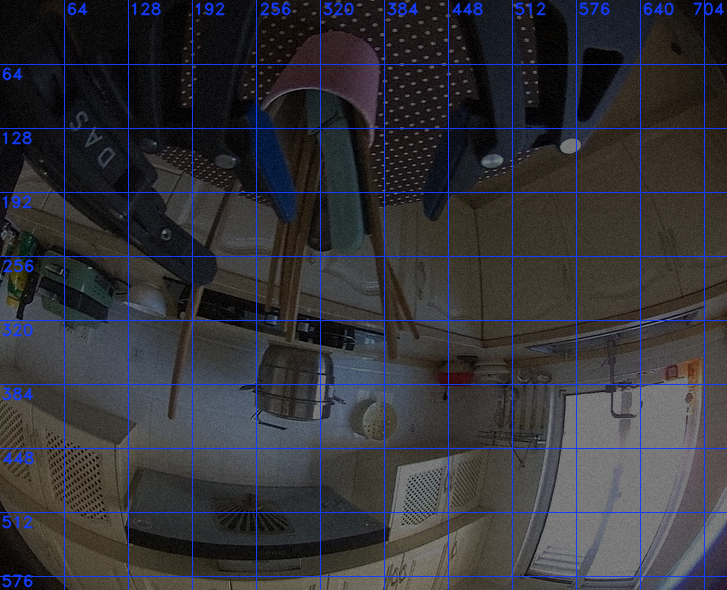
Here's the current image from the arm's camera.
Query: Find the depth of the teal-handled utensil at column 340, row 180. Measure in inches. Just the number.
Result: 6.2
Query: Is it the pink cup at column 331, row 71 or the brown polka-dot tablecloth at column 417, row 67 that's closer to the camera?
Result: pink cup
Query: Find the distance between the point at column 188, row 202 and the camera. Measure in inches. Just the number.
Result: 23.8
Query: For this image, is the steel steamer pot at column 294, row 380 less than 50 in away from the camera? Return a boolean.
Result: true
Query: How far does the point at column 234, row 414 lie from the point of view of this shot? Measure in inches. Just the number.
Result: 42.0
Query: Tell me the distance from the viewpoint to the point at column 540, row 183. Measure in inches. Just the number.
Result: 40.7
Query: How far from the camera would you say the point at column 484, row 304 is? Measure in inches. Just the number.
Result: 46.2
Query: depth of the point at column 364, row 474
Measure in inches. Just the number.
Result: 48.1
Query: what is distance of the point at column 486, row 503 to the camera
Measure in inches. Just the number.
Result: 49.6
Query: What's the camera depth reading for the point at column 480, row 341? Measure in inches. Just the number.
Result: 44.1
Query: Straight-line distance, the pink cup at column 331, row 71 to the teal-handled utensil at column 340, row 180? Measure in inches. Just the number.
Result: 3.1
